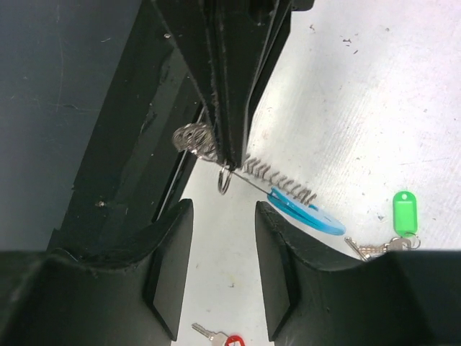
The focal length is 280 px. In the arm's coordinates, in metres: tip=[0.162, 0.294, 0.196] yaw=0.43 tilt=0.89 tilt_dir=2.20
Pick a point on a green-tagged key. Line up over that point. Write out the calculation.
Green-tagged key: at (405, 210)
Spot straight below the gripper: (263, 187)
Gap right in the image: about 0.152 m
Gap up in the image: about -0.023 m
Image right, in the arm's axes = (cos(yaw), sin(yaw)) = (cos(0.43), sin(0.43)) = (0.909, 0.417)
Image up, in the arm's axes = (-sin(yaw), cos(yaw)) = (-0.417, 0.909)
Move = gap right * image right + gap up * image up = 0.152 * (0.909, 0.417) + (-0.023) * (-0.417, 0.909) = (0.148, 0.042) m
Goal = tip + move = (0.162, 0.294) + (0.148, 0.042) = (0.310, 0.336) m
Length of the move = sqrt(0.148^2 + 0.042^2) = 0.154 m
Lined up before the move (within 0.02 m)? 0.154 >= 0.02, so no
